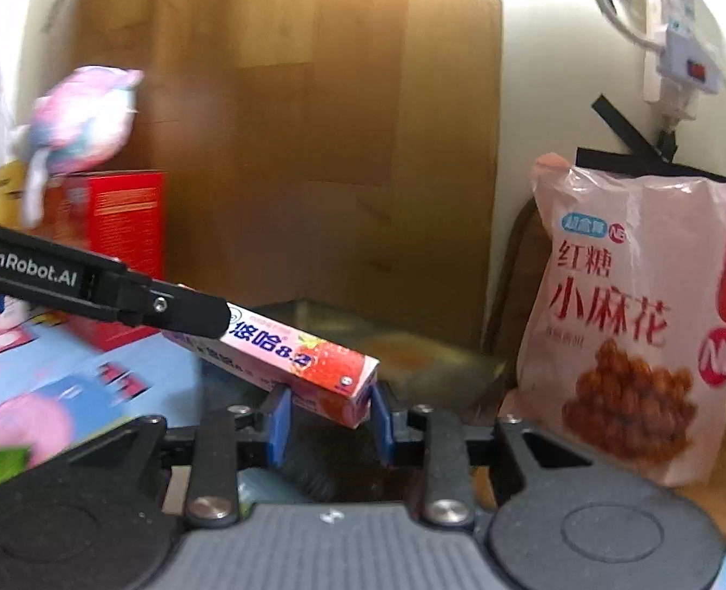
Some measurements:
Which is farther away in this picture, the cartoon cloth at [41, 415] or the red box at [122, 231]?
the red box
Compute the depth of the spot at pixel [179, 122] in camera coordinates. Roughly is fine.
about 414 mm
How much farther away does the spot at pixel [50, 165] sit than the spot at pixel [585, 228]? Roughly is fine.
about 79 mm
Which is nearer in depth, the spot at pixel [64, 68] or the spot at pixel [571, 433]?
the spot at pixel [571, 433]
